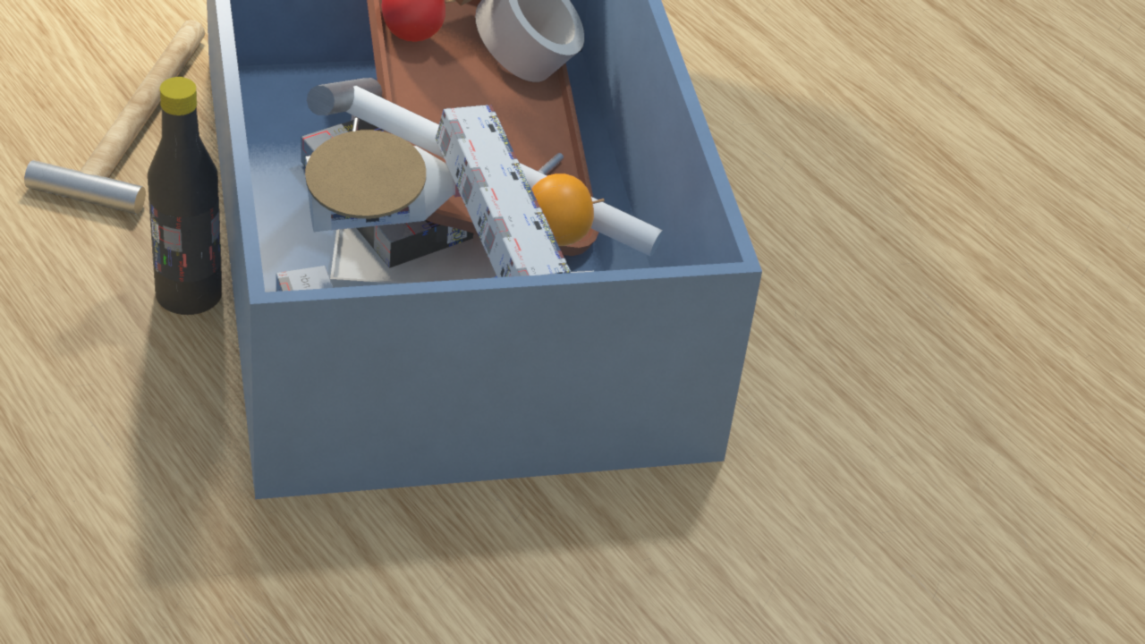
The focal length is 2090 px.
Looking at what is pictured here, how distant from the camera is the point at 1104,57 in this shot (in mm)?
2289

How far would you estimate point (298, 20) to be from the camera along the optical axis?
6.933ft

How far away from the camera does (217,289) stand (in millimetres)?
1876

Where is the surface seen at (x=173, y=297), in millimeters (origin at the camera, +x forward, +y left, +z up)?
(1859, 354, 22)

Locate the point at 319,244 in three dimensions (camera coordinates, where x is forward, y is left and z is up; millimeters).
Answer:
(1951, 236, 72)

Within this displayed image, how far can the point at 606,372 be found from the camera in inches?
66.73

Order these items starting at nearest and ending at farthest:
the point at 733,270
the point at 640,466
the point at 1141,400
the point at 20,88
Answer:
the point at 733,270, the point at 640,466, the point at 1141,400, the point at 20,88

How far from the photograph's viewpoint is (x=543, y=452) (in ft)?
5.733

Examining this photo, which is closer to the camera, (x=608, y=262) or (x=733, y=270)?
(x=733, y=270)

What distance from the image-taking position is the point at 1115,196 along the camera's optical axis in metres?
2.113

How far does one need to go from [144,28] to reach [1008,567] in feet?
3.445

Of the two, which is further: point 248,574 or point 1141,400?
point 1141,400

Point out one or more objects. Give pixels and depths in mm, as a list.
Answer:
- coaster [366,173]: 1790 mm

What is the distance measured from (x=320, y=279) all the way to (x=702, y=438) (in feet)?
1.205

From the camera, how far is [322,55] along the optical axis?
2.149 m

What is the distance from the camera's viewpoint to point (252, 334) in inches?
62.72

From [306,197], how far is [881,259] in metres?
0.554

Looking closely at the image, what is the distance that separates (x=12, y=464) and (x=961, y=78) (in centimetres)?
108.4
